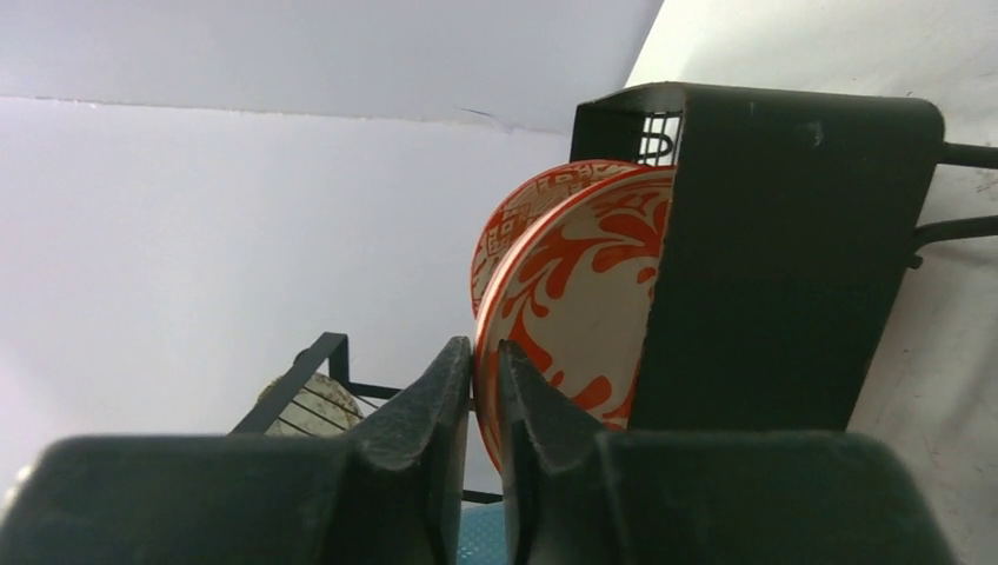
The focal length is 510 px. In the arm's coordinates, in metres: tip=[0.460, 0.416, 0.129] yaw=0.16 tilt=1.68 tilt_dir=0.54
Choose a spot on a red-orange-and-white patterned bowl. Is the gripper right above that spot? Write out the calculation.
Red-orange-and-white patterned bowl: at (566, 299)
Spot straight below the gripper: (868, 389)
Error right in the picture ≈ 0.019 m, ignoring height (the point only appears left of the landing spot because of the viewpoint)
Error up in the picture ≈ 0.007 m
Picture right, in the arm's axes = (cos(yaw), sin(yaw)) = (cos(0.16), sin(0.16)) = (0.987, 0.159)
Picture up, in the arm's axes = (-sin(yaw), cos(yaw)) = (-0.159, 0.987)
Move = error right · picture right + error up · picture up = 0.019 · (0.987, 0.159) + 0.007 · (-0.159, 0.987) = (0.018, 0.010) m
New position = tip + move = (0.460, 0.416) + (0.018, 0.010) = (0.478, 0.426) m
Distance to move = √(0.018² + 0.010²) = 0.021 m
Lined up (within 0.02 m)? 0.021 ≥ 0.02, so no
